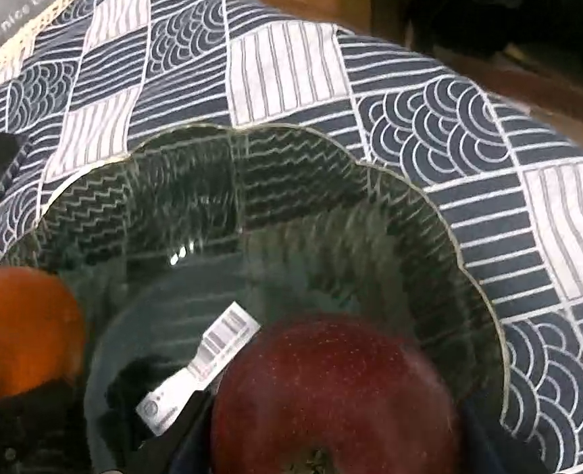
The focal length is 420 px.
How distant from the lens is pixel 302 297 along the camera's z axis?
196mm

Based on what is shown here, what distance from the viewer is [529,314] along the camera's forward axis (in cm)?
16.2

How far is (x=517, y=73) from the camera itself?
0.55m

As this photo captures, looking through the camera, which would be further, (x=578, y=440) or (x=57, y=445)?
(x=57, y=445)

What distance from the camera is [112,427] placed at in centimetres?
18.0

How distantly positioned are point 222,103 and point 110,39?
17.0 cm

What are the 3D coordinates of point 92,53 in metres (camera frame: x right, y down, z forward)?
(-0.180, -0.169, 0.319)

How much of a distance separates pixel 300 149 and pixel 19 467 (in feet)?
0.74

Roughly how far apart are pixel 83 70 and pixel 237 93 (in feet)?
0.56

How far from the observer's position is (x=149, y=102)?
26.9 centimetres

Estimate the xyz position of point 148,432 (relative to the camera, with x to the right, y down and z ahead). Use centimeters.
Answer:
(-7.1, 9.0, 17.6)

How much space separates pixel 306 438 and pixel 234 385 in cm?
2.4

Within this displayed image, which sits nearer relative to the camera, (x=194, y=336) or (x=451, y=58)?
(x=194, y=336)

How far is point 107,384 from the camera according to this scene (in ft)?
0.63

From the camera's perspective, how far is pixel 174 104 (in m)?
0.26

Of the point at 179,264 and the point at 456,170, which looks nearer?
the point at 456,170

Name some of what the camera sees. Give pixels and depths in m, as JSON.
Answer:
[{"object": "dark red apple", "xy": [334, 445], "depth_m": 0.080}, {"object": "barcode label", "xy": [219, 341], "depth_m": 0.193}]

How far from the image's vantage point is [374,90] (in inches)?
9.16
